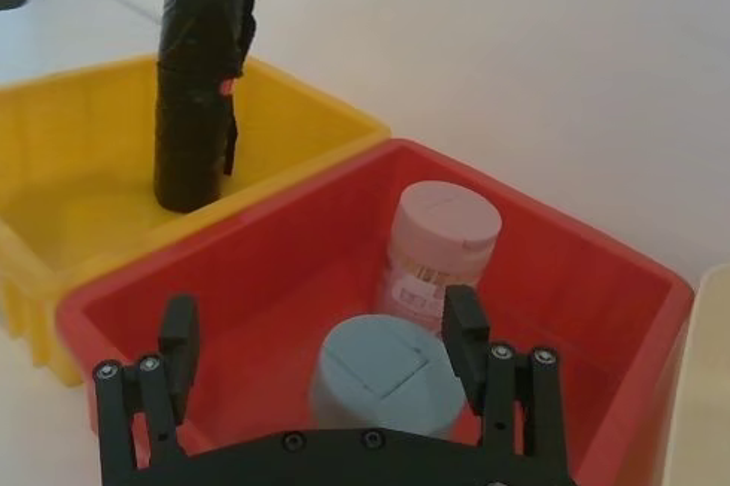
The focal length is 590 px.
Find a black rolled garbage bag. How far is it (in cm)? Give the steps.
Position in the image: (200, 76)
Edges: (157, 74), (232, 82)
Span in pixels = √((232 - 157)² + (82 - 74)²) = 75 px
Real span ≈ 4.4 cm
Distance = focal length · real span / span in pixels = 590 · 4.4 / 75 = 34.6 cm
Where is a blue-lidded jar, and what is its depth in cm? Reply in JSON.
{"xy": [379, 365], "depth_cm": 19.3}
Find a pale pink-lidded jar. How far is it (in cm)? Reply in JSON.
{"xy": [438, 246], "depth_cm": 27.0}
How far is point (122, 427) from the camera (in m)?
0.13
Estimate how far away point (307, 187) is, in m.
0.31
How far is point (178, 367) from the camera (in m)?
0.15
